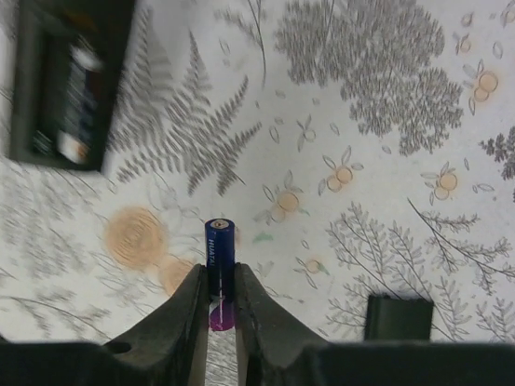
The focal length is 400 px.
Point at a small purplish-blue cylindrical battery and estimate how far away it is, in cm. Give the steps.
Position in the image: (215, 243)
Edge pixels: (219, 219), (219, 298)
Span in pixels = 298 - 219 = 79 px
Physical span ≈ 2.7 cm
Depth = focal length * physical span / span in pixels = 400 * 2.7 / 79 = 13.7 cm
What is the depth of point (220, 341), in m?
0.258
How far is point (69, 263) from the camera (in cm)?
26.0
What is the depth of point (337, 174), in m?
0.241
